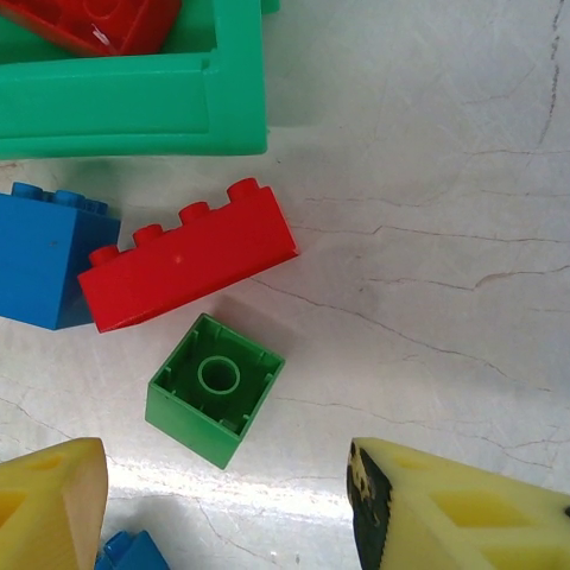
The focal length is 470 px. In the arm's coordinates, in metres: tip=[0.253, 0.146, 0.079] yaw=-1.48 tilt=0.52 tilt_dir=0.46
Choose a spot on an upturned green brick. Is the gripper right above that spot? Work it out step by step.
Upturned green brick: at (215, 387)
Spot straight below the gripper: (258, 408)
Gap right in the picture: about -0.016 m
Gap up in the picture: about 0.003 m
Picture right, in the arm's axes = (cos(yaw), sin(yaw)) = (cos(-1.48), sin(-1.48)) = (0.091, -0.996)
Picture up, in the arm's axes = (-sin(yaw), cos(yaw)) = (0.996, 0.091)
Move = gap right * picture right + gap up * picture up = -0.016 * (0.091, -0.996) + 0.003 * (0.996, 0.091) = (0.002, 0.016) m
New position = tip + move = (0.253, 0.146) + (0.002, 0.016) = (0.255, 0.162) m
Distance to move = sqrt(0.002^2 + 0.016^2) = 0.016 m
Lined up (within 0.02 m)? 0.016 < 0.02, so yes
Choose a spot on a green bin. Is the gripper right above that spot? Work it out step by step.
Green bin: at (83, 100)
Spot straight below the gripper: (258, 408)
Gap right in the picture: about -0.044 m
Gap up in the picture: about 0.088 m
Picture right, in the arm's axes = (cos(yaw), sin(yaw)) = (cos(-1.48), sin(-1.48)) = (0.091, -0.996)
Picture up, in the arm's axes = (-sin(yaw), cos(yaw)) = (0.996, 0.091)
Move = gap right * picture right + gap up * picture up = -0.044 * (0.091, -0.996) + 0.088 * (0.996, 0.091) = (0.084, 0.052) m
New position = tip + move = (0.253, 0.146) + (0.084, 0.052) = (0.337, 0.198) m
Distance to move = sqrt(0.084^2 + 0.052^2) = 0.099 m
Lined up (within 0.02 m)? 0.099 >= 0.02, so no
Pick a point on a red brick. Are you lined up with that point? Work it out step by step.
Red brick: at (190, 254)
Spot straight below the gripper: (258, 408)
Gap right in the picture: about -0.017 m
Gap up in the picture: about 0.046 m
Picture right, in the arm's axes = (cos(yaw), sin(yaw)) = (cos(-1.48), sin(-1.48)) = (0.091, -0.996)
Picture up, in the arm's axes = (-sin(yaw), cos(yaw)) = (0.996, 0.091)
Move = gap right * picture right + gap up * picture up = -0.017 * (0.091, -0.996) + 0.046 * (0.996, 0.091) = (0.044, 0.021) m
New position = tip + move = (0.253, 0.146) + (0.044, 0.021) = (0.297, 0.167) m
Distance to move = sqrt(0.044^2 + 0.021^2) = 0.049 m
Lined up (within 0.02 m)? 0.049 >= 0.02, so no
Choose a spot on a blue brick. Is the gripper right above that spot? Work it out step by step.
Blue brick: at (40, 254)
Spot straight below the gripper: (258, 408)
Gap right in the picture: about -0.065 m
Gap up in the picture: about 0.047 m
Picture right, in the arm's axes = (cos(yaw), sin(yaw)) = (cos(-1.48), sin(-1.48)) = (0.091, -0.996)
Picture up, in the arm's axes = (-sin(yaw), cos(yaw)) = (0.996, 0.091)
Move = gap right * picture right + gap up * picture up = -0.065 * (0.091, -0.996) + 0.047 * (0.996, 0.091) = (0.041, 0.069) m
New position = tip + move = (0.253, 0.146) + (0.041, 0.069) = (0.294, 0.215) m
Distance to move = sqrt(0.041^2 + 0.069^2) = 0.080 m
Lined up (within 0.02 m)? 0.080 >= 0.02, so no
